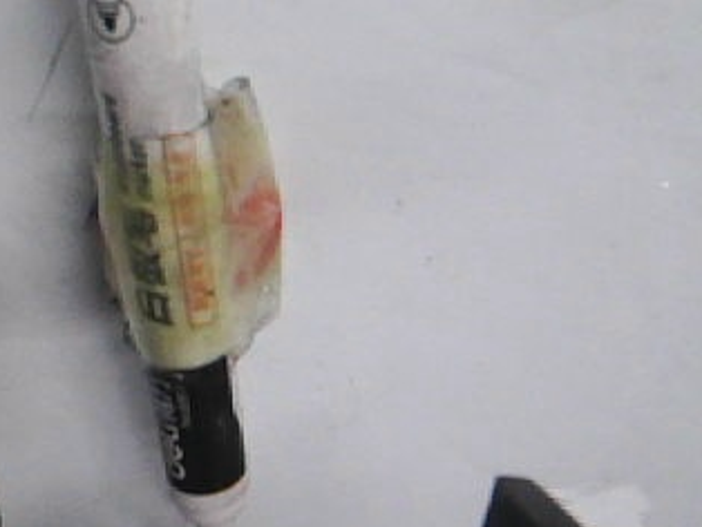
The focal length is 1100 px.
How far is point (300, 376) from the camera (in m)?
0.216
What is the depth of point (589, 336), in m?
0.221
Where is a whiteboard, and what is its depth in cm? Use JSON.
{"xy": [584, 25], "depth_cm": 18.8}
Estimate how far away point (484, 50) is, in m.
0.188
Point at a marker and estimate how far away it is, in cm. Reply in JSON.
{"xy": [162, 199], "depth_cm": 16.3}
